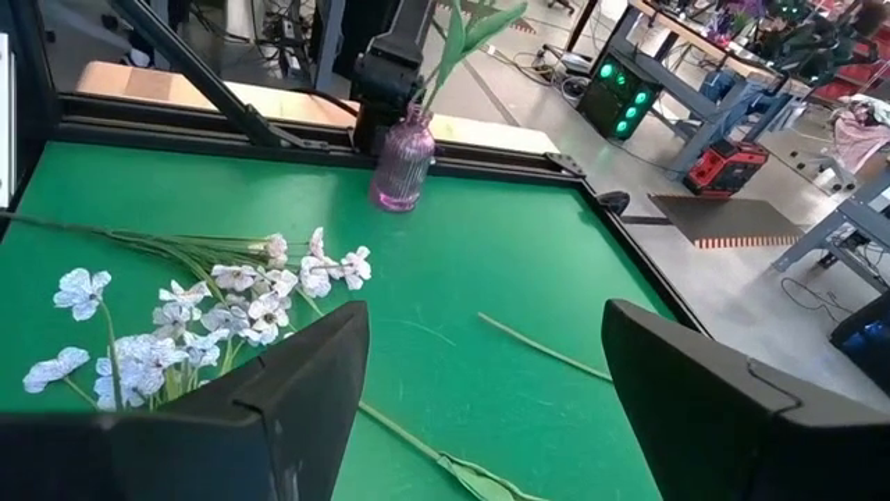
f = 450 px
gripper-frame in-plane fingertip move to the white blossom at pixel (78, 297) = Left 25 centimetres and down 8 centimetres.
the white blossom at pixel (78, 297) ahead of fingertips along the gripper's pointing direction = 17 centimetres.
